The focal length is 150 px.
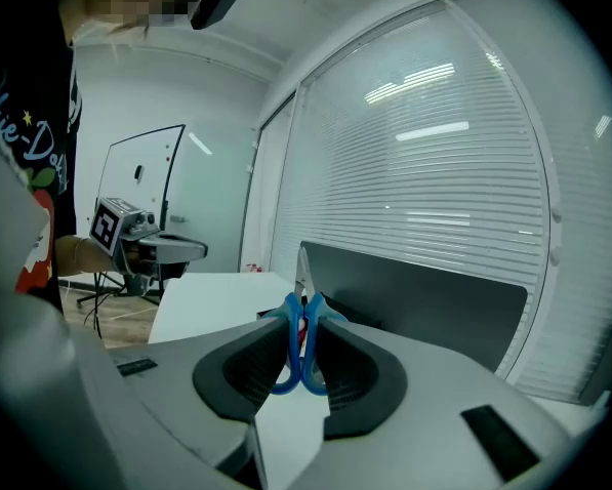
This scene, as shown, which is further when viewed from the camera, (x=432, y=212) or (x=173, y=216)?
(x=173, y=216)

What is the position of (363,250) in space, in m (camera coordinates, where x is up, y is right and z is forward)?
(-0.021, 0.202, 0.526)

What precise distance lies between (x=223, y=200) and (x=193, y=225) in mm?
459

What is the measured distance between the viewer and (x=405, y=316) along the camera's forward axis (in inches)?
13.90

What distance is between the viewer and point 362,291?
467mm

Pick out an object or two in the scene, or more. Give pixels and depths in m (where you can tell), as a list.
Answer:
- scissors (303, 352)
- box wall (417, 295): 0.334 m

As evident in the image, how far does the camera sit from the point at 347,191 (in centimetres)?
59.8

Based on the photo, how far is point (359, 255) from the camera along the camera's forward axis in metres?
0.49

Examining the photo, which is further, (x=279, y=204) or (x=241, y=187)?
(x=241, y=187)

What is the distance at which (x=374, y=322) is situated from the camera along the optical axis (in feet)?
1.26

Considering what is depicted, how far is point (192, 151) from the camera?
138.0cm

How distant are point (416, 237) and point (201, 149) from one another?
7.127 feet

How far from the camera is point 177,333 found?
0.973 feet

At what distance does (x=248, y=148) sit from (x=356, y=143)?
5.462ft

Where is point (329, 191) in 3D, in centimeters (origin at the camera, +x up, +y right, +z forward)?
(24.6, 10.8, 67.7)

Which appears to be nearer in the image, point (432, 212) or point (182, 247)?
point (182, 247)

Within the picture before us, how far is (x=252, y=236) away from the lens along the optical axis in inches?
72.27

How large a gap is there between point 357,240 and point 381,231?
0.10 m
